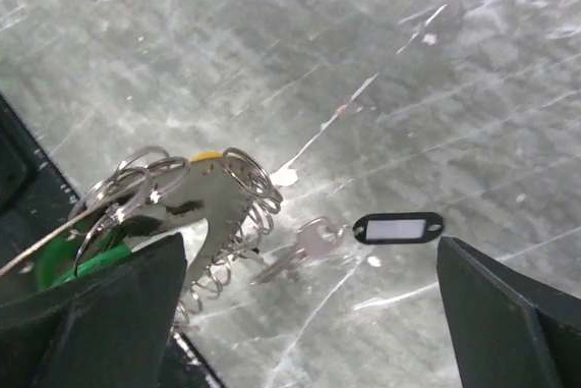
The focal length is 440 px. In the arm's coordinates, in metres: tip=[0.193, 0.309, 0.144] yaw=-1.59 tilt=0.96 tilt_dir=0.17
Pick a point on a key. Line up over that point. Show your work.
Key: at (318, 234)
Going straight down, the gripper lands at: (376, 234)
Offset right in the picture ≈ -0.037 m
Offset up in the picture ≈ 0.000 m
Picture right, in the arm's axes = (cos(yaw), sin(yaw)) = (cos(-1.59), sin(-1.59)) = (-0.019, -1.000)
Picture up, in the arm's axes = (-sin(yaw), cos(yaw)) = (1.000, -0.019)
Move = offset right × picture right + offset up × picture up = -0.037 × (-0.019, -1.000) + 0.000 × (1.000, -0.019) = (0.001, 0.037) m
Goal = tip + move = (0.193, 0.309) + (0.001, 0.037) = (0.194, 0.346) m
Length of the move = √(0.001² + 0.037²) = 0.037 m
Lined up before moving (within 0.02 m)? 0.037 ≥ 0.02, so no
